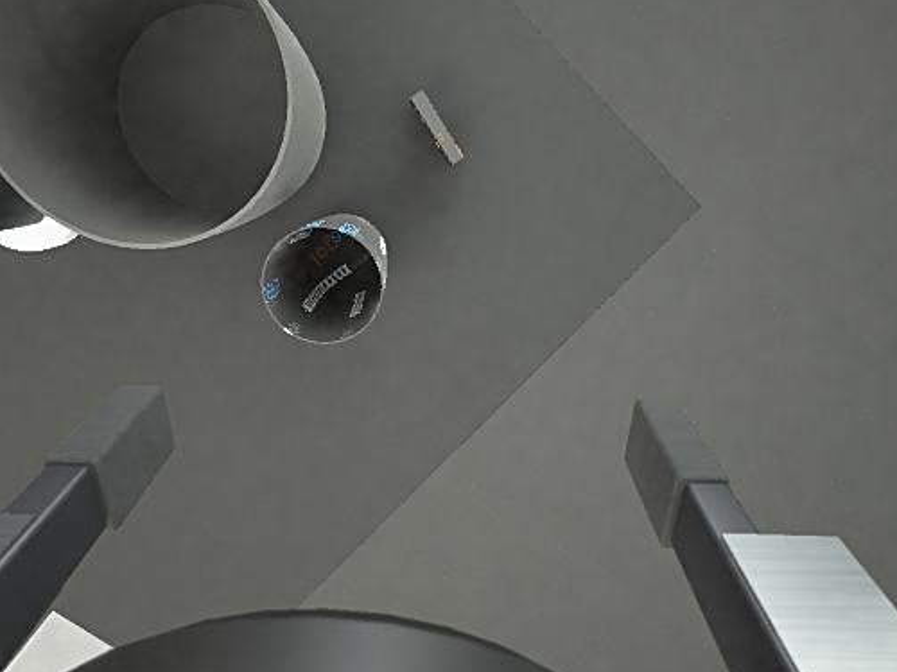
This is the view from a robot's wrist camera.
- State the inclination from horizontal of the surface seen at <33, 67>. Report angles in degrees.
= 89
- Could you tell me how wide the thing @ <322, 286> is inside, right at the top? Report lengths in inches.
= 3.0
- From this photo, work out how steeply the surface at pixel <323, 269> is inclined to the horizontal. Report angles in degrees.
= 1
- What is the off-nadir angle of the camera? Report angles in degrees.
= 18
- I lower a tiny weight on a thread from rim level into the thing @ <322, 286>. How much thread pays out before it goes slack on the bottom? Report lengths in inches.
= 4.9
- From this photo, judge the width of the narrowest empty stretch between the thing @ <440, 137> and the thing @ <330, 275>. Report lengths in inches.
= 3.2
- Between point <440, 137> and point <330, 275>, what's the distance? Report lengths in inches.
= 6.0
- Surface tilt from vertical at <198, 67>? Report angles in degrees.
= 90
